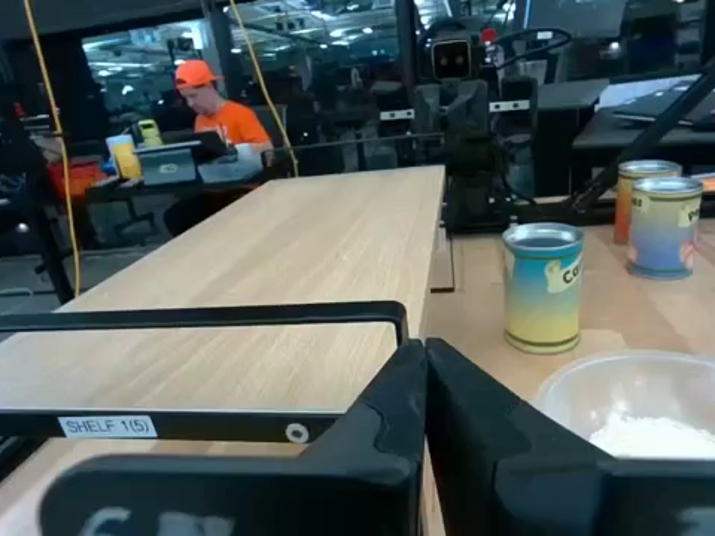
the surface at column 508, row 250 depth: 40.4 centimeters
line length the surface at column 678, row 43 to the surface at column 682, row 152: 330.4 centimeters
deeper of the surface at column 27, row 274 and the surface at column 489, row 142: the surface at column 27, row 274
the surface at column 405, row 347-to-surface at column 2, row 164 depth gap: 181.9 centimeters
Distance (the surface at column 489, row 142, the surface at column 405, row 347): 63.1 centimeters
camera-to-surface at column 678, row 43 distance: 335.1 centimeters
